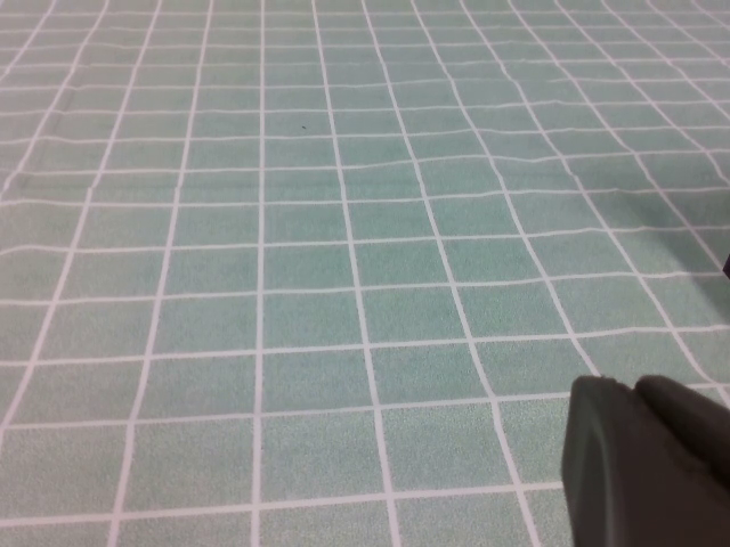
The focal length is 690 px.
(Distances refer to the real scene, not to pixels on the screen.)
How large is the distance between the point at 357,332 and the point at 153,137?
22.1 centimetres

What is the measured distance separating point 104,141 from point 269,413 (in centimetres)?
25.0

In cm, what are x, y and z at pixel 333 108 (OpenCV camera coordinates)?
(-1.9, -12.1, 47.7)

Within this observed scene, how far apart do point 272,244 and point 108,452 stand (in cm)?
13.8

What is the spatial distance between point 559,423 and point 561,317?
62 millimetres

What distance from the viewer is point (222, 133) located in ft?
1.468

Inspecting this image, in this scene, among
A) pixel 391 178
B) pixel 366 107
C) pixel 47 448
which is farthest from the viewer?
pixel 366 107

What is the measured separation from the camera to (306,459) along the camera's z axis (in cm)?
25.4

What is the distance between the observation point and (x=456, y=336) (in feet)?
0.999

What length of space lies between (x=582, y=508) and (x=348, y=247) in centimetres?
28.6

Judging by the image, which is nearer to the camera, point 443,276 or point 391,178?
point 443,276

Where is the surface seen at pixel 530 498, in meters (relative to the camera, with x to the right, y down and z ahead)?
(0.060, 0.076, 0.243)

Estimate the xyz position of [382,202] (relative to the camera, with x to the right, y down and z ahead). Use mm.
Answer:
(12, -46, 388)

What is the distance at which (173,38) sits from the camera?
1.874 ft

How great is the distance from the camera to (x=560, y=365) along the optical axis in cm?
29.2

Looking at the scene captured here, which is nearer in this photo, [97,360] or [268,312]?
[97,360]

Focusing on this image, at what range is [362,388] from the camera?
281 millimetres

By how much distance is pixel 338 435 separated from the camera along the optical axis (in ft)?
0.862

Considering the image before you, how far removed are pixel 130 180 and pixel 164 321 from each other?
5.03 inches

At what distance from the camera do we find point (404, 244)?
1.171 feet

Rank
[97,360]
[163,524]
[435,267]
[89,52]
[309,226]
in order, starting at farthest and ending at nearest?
1. [89,52]
2. [309,226]
3. [435,267]
4. [97,360]
5. [163,524]

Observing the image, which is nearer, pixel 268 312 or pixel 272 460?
pixel 272 460

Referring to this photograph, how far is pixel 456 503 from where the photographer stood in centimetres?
24.1
